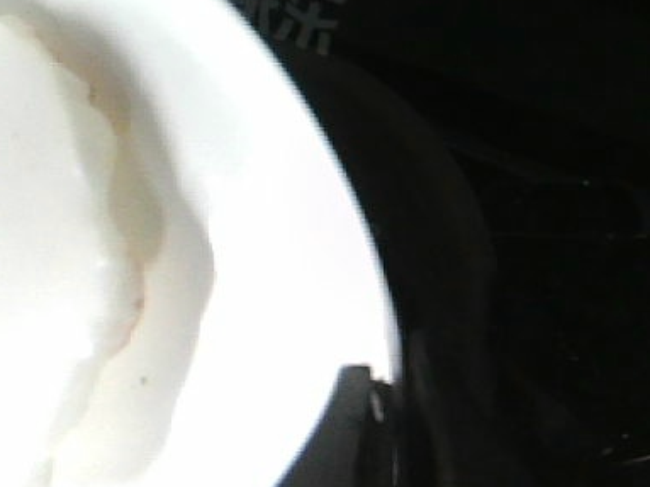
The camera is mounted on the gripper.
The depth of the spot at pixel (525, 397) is 7 inches.
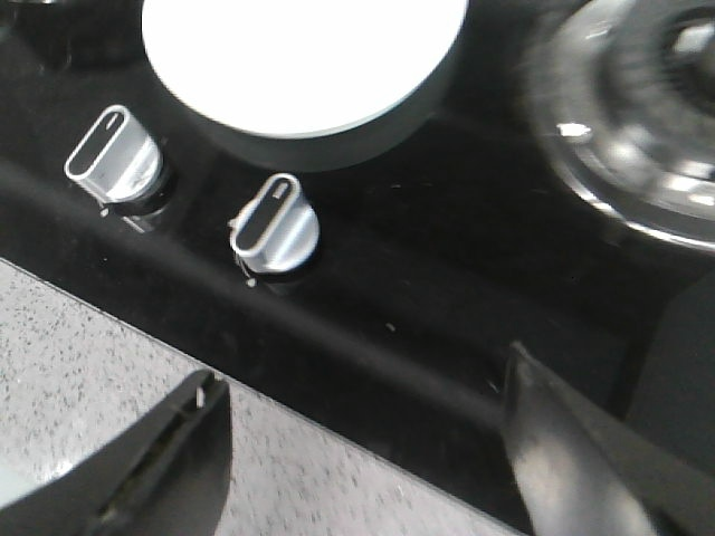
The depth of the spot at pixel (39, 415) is 11 inches.
